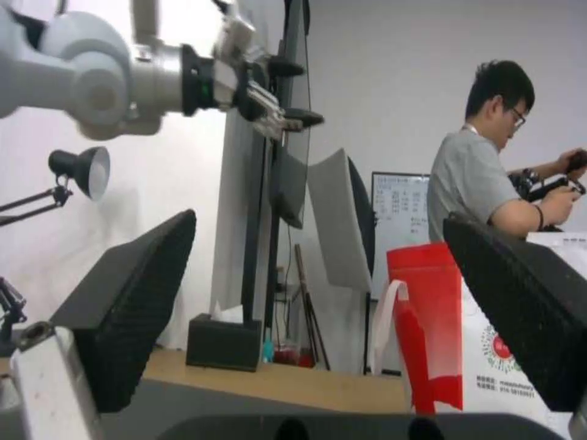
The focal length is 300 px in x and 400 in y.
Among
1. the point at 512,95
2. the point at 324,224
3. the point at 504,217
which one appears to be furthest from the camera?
the point at 324,224

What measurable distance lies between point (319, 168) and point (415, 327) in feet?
5.288

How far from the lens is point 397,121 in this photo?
3157 millimetres

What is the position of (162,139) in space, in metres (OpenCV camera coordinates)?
(-0.456, -0.221, 1.020)

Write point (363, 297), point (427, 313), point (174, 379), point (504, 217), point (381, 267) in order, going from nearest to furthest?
1. point (427, 313)
2. point (174, 379)
3. point (504, 217)
4. point (381, 267)
5. point (363, 297)

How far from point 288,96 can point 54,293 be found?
93.4 centimetres

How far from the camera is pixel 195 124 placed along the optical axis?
3.323ft

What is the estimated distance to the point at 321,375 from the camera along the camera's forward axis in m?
0.890

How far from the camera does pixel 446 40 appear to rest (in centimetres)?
313.8

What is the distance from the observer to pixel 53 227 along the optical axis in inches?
40.25

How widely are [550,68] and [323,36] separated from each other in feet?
7.564

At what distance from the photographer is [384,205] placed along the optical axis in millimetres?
2757

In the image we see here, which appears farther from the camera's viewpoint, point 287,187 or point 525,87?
point 525,87

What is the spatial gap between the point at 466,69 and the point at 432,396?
341.2 cm

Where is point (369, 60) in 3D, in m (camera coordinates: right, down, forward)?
(0.832, -1.379, 3.289)

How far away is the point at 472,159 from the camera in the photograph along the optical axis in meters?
1.081

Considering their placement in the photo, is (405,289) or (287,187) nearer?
(405,289)

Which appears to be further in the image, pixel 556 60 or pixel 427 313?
pixel 556 60

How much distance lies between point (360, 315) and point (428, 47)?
2.276 m

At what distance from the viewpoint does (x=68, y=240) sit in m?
1.014

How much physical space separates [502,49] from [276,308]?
307.5 cm

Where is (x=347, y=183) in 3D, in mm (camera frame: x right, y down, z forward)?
(318, -185, 1772)

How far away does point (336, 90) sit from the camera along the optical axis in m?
3.333
